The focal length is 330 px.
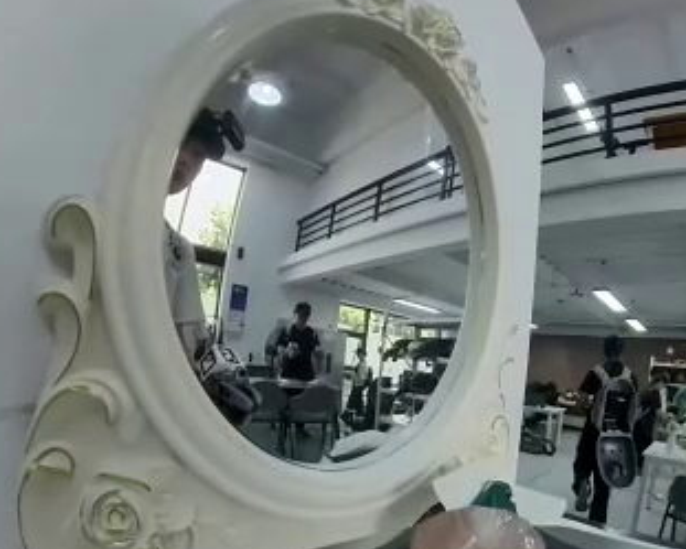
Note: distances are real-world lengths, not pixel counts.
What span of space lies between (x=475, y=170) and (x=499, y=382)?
360mm

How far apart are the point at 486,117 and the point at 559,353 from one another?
510.9cm

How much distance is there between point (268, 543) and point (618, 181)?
113.86 inches

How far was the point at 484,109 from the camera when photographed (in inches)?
20.00

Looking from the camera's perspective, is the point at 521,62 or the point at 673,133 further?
the point at 673,133

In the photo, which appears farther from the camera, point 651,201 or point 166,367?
point 651,201

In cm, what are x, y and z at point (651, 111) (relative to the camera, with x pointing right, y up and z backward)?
(245.7, 166.8, -209.5)

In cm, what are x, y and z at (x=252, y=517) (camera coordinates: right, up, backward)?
(-10.1, -21.5, -27.1)

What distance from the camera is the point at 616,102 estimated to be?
2336 millimetres

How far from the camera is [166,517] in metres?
0.235

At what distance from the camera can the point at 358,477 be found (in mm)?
334

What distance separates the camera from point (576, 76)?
149.94 inches

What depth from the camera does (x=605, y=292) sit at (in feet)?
10.939

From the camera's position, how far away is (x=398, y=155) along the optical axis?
175.16 inches

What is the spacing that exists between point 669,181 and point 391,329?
3371 millimetres

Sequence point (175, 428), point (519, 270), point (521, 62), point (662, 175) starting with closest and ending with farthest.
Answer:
point (175, 428)
point (519, 270)
point (521, 62)
point (662, 175)

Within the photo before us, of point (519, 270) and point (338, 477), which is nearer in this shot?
point (338, 477)

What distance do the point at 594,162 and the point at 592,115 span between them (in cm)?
78.3

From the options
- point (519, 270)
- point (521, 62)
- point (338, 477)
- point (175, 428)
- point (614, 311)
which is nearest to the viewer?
point (175, 428)

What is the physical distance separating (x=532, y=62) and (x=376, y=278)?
4038 millimetres

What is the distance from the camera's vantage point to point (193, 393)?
26.3cm

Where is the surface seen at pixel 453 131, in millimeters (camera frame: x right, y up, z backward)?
(162, 238, -524)

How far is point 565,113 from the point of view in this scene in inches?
107.63
